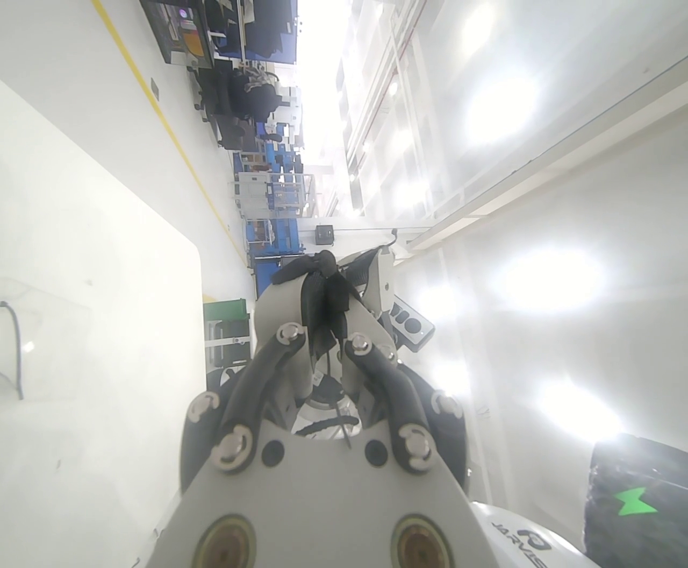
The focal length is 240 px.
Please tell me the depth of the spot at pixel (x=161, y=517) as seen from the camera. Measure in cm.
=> Its depth is about 42.3 cm.
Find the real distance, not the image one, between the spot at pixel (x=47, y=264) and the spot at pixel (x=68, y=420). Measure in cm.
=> ~17.7 cm
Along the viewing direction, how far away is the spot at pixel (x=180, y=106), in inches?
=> The camera is 97.9 in from the spot at pixel (x=180, y=106).
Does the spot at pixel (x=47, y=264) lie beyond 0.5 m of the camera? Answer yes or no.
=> no
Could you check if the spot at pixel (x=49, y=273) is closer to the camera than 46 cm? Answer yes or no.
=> yes
